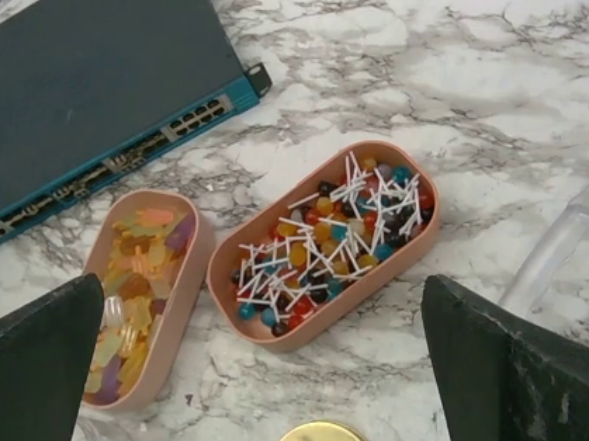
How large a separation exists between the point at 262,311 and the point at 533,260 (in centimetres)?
21.3

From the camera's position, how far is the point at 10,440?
0.325 feet

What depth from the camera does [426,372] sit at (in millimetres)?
405

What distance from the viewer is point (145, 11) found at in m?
0.60

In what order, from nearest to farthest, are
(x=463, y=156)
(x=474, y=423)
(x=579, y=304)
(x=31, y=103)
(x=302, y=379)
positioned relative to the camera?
(x=474, y=423) < (x=579, y=304) < (x=302, y=379) < (x=463, y=156) < (x=31, y=103)

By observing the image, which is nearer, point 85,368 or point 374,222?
point 85,368

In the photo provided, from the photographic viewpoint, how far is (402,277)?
440mm

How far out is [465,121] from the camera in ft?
1.58

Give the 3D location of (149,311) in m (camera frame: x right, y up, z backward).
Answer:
(-0.122, -0.076, -0.460)

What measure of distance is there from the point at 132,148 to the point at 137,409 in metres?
0.25

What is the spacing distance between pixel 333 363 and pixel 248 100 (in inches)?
10.64

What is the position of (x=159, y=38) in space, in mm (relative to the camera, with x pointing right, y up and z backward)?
(-144, 194, -580)

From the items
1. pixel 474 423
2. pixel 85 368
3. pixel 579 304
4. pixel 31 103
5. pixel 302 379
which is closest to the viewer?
pixel 474 423

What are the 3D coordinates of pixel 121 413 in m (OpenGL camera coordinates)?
(-0.146, -0.164, -0.462)

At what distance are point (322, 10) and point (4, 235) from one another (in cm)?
41.4

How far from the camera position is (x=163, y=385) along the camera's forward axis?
461mm

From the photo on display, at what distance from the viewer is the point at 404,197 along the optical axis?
0.44 metres

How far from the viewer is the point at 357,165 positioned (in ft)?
1.52

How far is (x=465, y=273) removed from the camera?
16.80 inches

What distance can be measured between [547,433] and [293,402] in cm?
36.2

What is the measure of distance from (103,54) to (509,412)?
0.60 metres

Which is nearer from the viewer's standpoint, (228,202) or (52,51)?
(228,202)

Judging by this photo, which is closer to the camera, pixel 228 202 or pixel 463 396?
pixel 463 396
